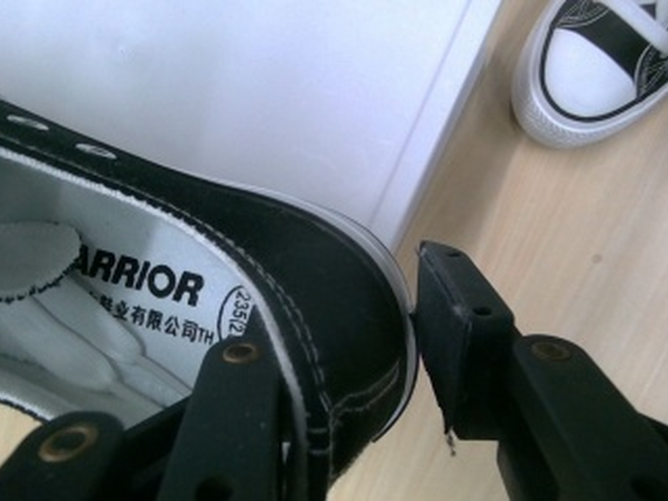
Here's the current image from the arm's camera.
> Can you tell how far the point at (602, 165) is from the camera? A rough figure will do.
31 centimeters
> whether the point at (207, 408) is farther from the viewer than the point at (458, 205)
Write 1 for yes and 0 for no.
0
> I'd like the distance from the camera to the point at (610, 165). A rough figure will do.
31 centimeters
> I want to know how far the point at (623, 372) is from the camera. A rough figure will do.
31 centimeters
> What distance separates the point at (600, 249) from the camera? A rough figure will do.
31 centimeters
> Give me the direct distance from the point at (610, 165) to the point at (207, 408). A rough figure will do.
33 centimeters
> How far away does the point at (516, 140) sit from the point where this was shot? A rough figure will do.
31 centimeters
